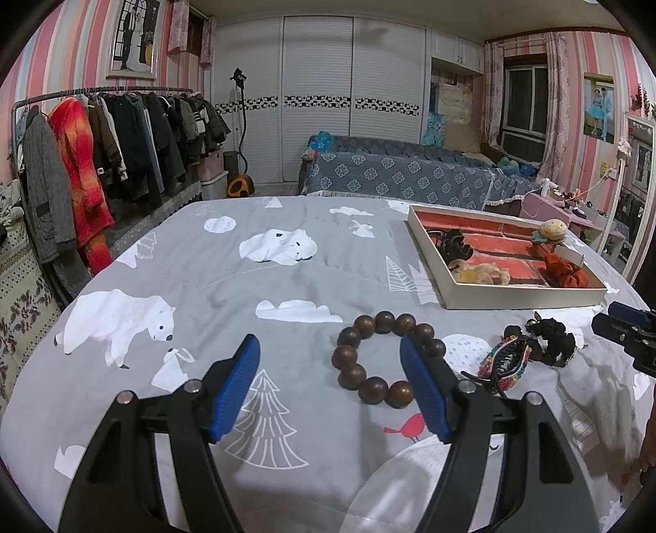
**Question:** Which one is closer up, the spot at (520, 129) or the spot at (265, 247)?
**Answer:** The spot at (265, 247), by the look of it.

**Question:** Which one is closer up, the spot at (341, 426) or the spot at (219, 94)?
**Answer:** The spot at (341, 426), by the look of it.

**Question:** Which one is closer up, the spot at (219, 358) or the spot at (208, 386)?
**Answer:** The spot at (208, 386), by the look of it.

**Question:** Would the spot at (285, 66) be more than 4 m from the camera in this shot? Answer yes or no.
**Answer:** No.

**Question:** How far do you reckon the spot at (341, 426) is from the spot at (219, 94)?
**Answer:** ~3.840 m

